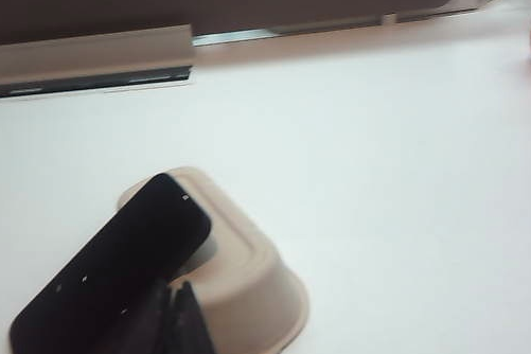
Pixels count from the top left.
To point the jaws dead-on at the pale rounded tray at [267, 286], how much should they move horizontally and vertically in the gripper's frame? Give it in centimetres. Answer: Right: 3.7 centimetres; down: 17.7 centimetres.
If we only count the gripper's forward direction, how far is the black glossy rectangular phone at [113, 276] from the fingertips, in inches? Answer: Approximately 6.0 inches.
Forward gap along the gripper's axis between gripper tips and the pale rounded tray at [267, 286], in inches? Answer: Approximately 5.8 inches.
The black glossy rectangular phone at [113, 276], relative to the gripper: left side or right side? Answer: Left.
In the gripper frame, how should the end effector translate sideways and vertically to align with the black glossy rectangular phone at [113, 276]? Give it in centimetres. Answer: Left: 6.4 centimetres; down: 17.5 centimetres.
